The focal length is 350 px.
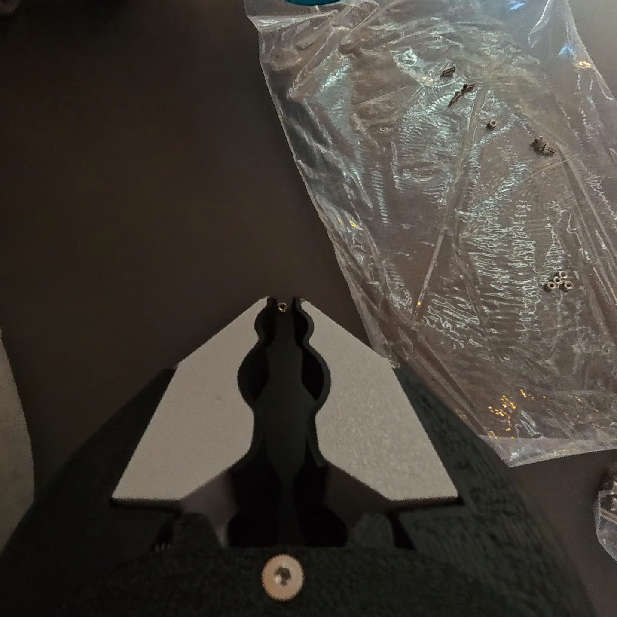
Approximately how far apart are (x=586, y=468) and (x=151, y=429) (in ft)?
0.56

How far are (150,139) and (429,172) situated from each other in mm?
142

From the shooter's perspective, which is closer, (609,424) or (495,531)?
(495,531)

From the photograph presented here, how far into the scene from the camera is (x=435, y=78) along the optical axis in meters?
0.21

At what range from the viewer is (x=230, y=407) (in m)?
0.08

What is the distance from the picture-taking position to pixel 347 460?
69mm

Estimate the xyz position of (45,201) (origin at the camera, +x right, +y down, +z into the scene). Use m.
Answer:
(-0.123, -0.049, 0.159)

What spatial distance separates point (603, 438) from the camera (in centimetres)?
15.1

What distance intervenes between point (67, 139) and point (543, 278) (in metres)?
0.24

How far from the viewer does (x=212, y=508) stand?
6.3 centimetres

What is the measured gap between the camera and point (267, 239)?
0.17m

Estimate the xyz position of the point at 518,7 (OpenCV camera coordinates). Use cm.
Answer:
(11.8, -16.9, 22.1)

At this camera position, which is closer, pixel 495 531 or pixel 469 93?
pixel 495 531

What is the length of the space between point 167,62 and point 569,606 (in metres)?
0.25

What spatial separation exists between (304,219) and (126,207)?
84 millimetres

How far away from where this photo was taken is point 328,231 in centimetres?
17.0

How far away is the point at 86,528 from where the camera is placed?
54mm

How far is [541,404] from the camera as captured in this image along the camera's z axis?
6.02 inches

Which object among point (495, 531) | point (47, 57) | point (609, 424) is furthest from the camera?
point (47, 57)

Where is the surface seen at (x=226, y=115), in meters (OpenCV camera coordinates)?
(-0.043, -0.098, 0.185)

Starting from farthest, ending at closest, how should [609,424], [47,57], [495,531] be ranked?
1. [47,57]
2. [609,424]
3. [495,531]
